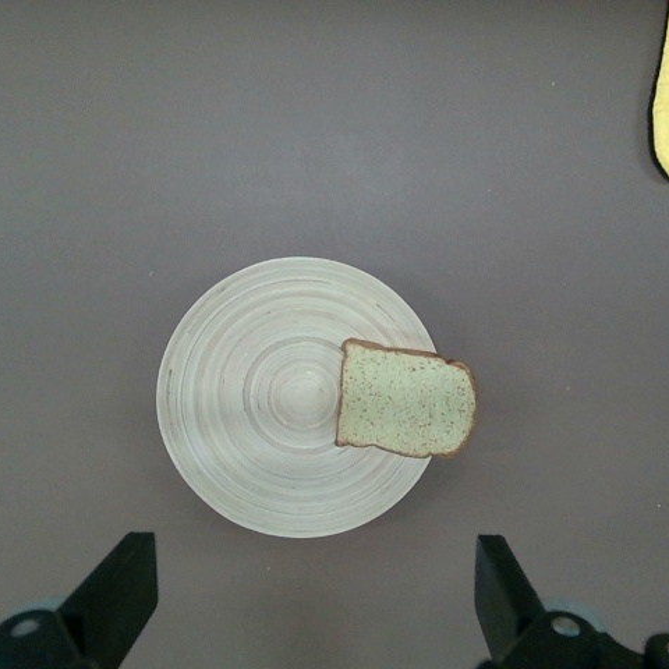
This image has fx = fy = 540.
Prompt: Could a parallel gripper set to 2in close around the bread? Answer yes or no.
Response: no

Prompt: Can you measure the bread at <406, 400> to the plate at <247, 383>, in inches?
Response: ~6.7in

